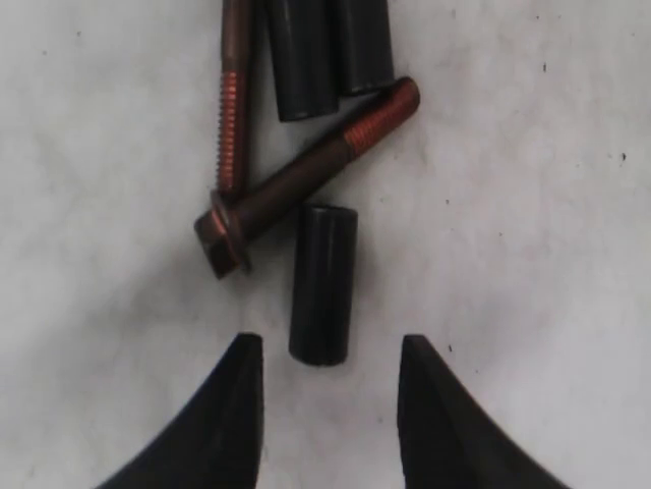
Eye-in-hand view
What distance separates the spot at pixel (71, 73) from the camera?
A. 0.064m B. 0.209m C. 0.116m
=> C.
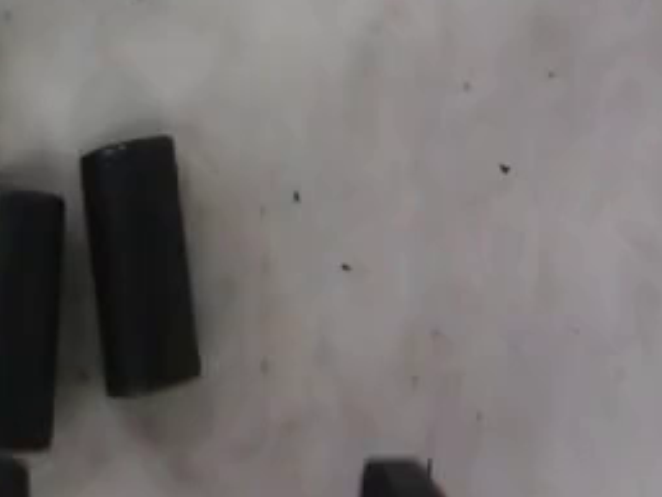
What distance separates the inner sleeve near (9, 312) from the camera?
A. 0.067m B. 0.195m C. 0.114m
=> B.
